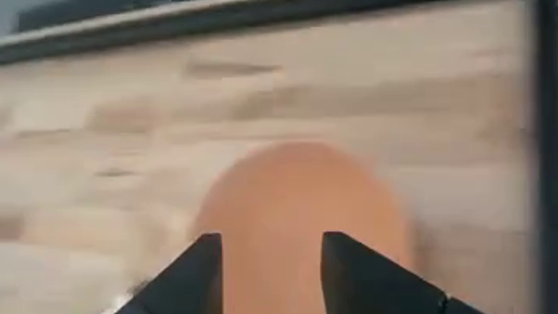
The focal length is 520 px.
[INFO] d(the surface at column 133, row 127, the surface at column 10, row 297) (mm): 216
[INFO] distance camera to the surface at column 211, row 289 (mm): 79
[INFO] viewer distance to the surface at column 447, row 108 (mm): 389
